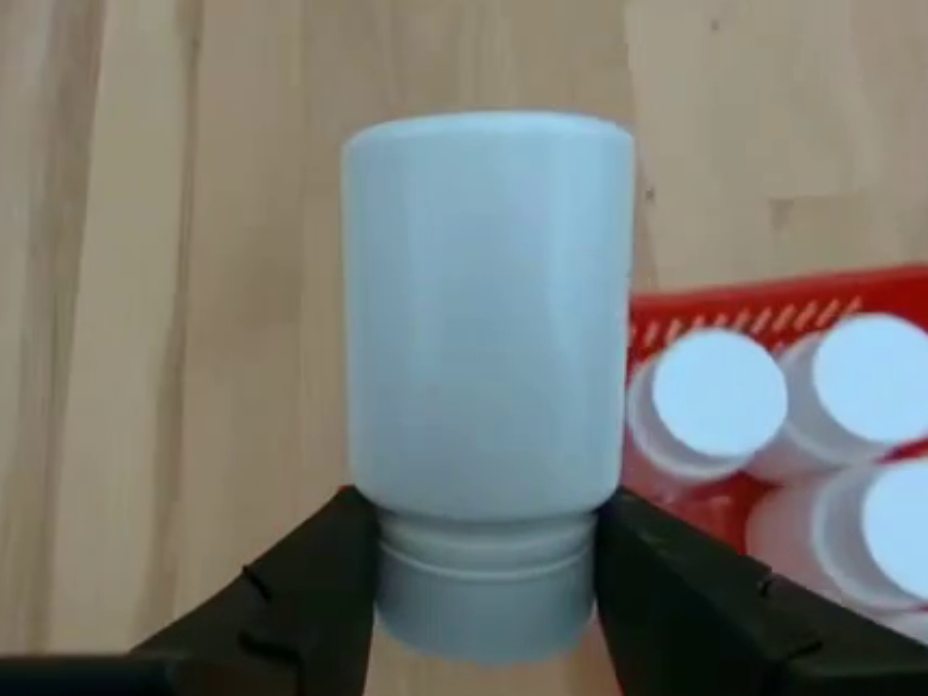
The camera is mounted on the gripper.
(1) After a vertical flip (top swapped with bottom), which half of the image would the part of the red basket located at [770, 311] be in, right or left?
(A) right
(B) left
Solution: (A)
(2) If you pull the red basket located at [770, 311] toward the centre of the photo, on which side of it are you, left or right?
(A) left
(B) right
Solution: (A)
